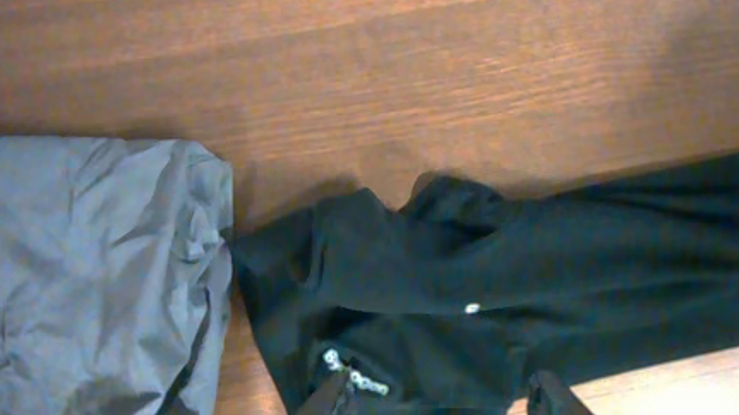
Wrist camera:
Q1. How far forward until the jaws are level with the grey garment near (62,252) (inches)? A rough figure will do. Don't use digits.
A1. ten inches

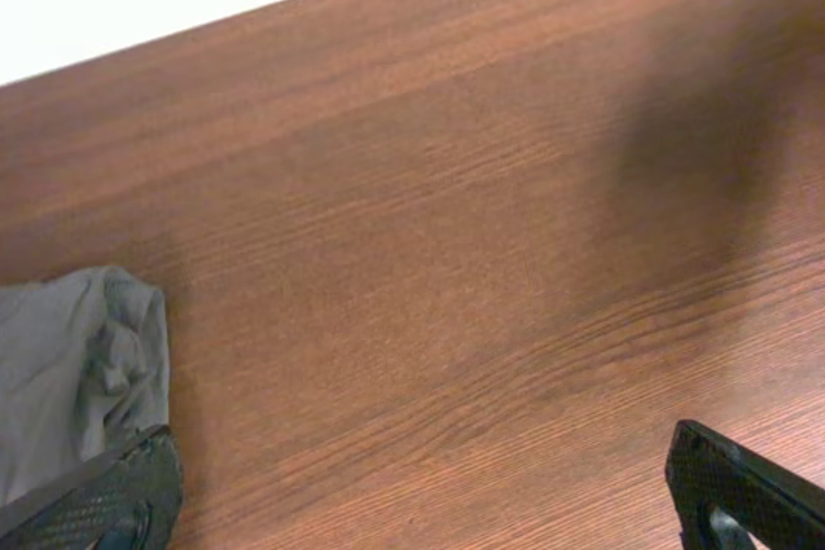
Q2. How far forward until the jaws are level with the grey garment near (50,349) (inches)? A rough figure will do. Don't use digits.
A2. seven inches

